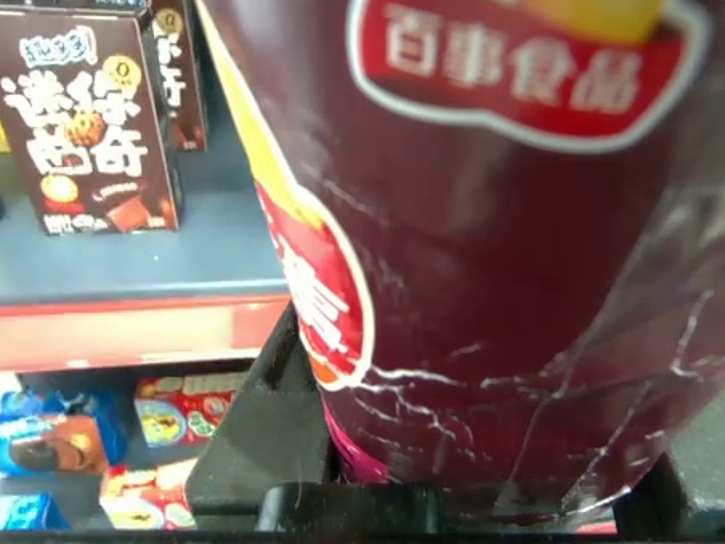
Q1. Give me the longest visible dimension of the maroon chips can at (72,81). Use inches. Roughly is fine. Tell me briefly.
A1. close to 6 inches

